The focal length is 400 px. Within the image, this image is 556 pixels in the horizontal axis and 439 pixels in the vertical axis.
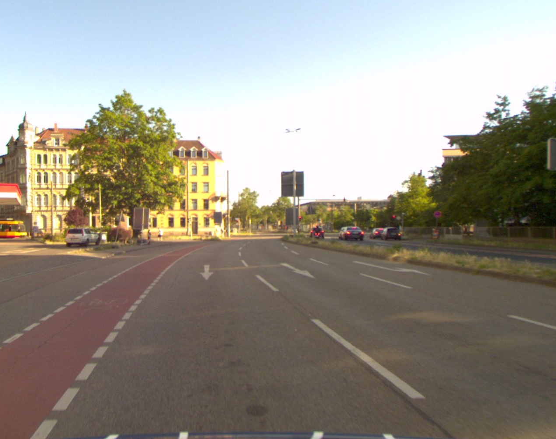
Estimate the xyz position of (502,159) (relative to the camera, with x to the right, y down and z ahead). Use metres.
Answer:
(15.18, -4.17, 33.47)

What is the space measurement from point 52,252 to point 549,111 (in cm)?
3306

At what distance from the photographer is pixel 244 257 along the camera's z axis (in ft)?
71.3

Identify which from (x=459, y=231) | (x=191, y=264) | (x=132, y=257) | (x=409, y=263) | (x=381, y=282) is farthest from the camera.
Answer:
(x=459, y=231)

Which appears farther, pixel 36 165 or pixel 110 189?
pixel 36 165

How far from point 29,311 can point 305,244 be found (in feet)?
80.0

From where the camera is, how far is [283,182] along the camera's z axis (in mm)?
44095

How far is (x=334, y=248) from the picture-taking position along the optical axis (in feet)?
83.2

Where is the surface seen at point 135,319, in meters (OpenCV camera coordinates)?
(-2.69, 1.85, 6.92)

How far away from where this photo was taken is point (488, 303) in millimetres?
9232

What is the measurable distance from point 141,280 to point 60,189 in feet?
222

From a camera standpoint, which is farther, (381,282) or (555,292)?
(381,282)

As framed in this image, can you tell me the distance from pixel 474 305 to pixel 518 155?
83.1ft

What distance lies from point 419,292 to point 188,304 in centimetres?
560

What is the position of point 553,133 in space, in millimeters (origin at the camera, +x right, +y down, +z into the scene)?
(15995, -5161, 29354)

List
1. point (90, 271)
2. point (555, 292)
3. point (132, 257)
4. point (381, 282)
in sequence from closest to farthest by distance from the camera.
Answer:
point (555, 292) < point (381, 282) < point (90, 271) < point (132, 257)

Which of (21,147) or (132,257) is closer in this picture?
(132,257)

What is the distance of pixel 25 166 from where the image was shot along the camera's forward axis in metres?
65.9

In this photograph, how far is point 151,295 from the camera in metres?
9.36

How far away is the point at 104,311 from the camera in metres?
7.49

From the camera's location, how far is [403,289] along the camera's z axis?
1098cm

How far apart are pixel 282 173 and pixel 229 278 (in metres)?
32.0

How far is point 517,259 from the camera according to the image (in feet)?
69.3
